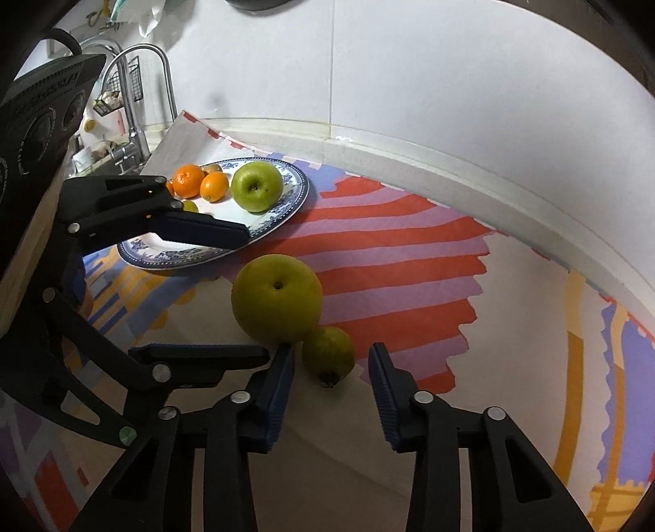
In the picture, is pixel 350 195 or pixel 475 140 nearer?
pixel 475 140

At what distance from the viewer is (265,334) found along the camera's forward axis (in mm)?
118

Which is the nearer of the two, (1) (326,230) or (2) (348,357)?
(2) (348,357)

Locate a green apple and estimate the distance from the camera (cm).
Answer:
(257,186), 20.6 cm

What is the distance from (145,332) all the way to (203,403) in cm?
7.4

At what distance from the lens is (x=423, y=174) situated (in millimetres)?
227

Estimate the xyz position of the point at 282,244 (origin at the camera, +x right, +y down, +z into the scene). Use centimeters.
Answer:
(-4.0, -3.1, 20.3)

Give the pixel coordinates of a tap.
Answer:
[125,89]

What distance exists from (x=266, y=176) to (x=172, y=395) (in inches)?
7.29

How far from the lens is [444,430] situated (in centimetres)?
6.0

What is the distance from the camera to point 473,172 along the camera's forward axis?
0.20 m

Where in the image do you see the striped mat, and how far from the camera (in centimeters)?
(389,246), 20.3 centimeters

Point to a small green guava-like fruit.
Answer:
(328, 354)

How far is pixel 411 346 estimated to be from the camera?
14.3 cm

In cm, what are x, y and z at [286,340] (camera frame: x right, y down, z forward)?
(-2.2, 2.8, 11.9)

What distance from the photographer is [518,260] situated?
18.8 cm

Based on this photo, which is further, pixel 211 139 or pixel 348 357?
pixel 211 139

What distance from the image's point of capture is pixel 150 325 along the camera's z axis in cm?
14.5

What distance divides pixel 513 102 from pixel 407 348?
0.23 metres

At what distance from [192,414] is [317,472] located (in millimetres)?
68

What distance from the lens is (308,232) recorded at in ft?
0.70
